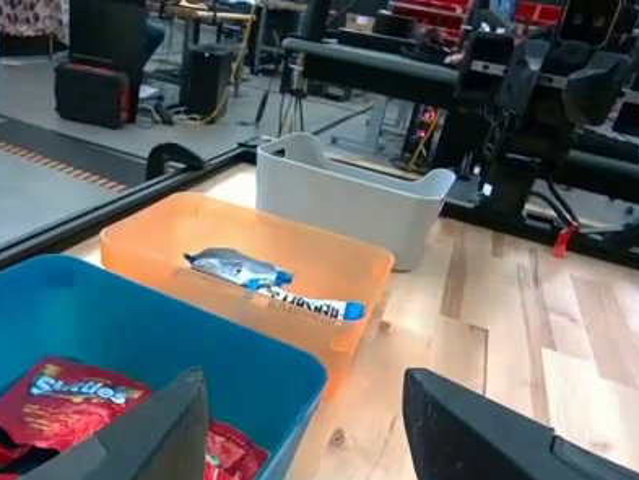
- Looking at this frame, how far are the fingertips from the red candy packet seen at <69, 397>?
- Roughly 0.207 metres.
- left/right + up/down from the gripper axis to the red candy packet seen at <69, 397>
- Left 0.112 metres and down 0.090 metres.
